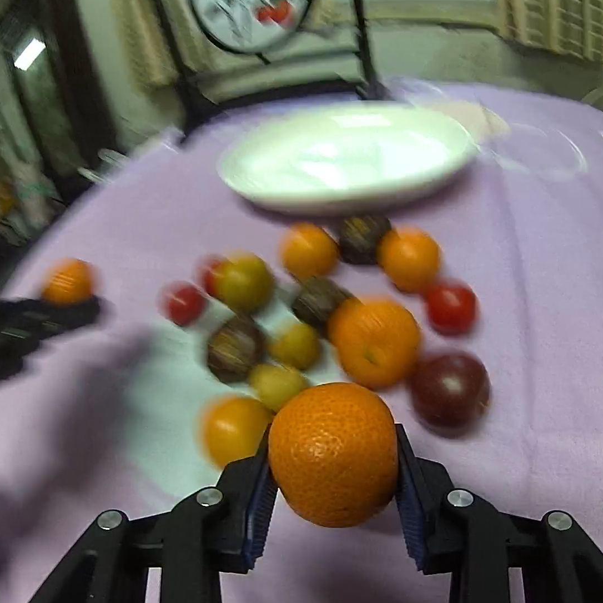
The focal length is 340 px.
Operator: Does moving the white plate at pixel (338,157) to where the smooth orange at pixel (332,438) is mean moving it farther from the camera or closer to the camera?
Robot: Closer.
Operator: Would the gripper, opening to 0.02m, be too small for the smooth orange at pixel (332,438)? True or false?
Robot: True.
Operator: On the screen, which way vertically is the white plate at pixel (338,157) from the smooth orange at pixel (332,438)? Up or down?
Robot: Up.
